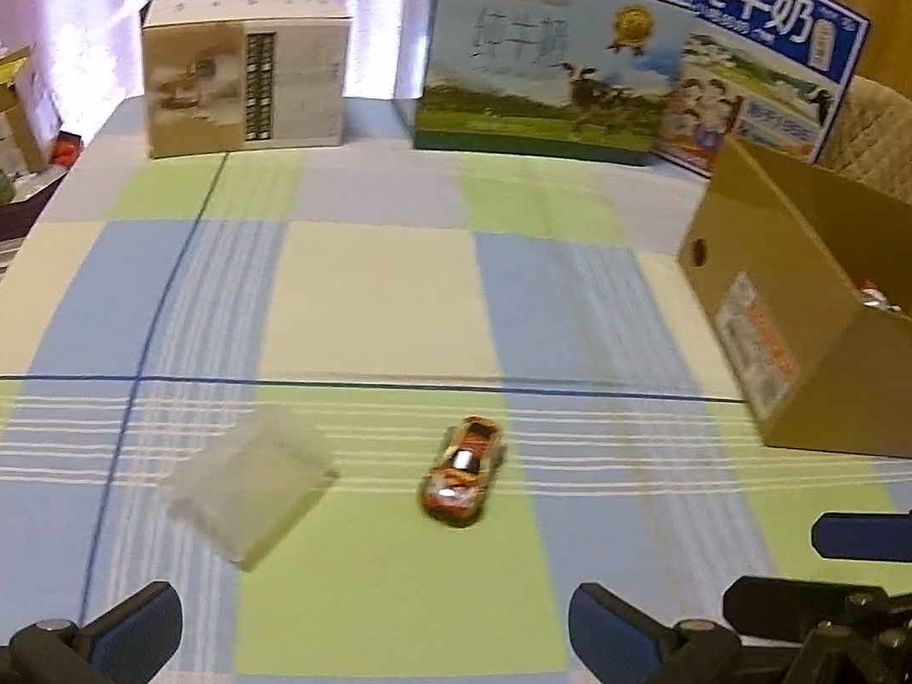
Does the width of the toy car seen at (453, 491) exceed 6 cm? (yes/no)
no
What distance is there between the toy car seen at (453, 491) and the cardboard box seen at (241, 68)? (in centimetres) Leave out the unit.
40.9
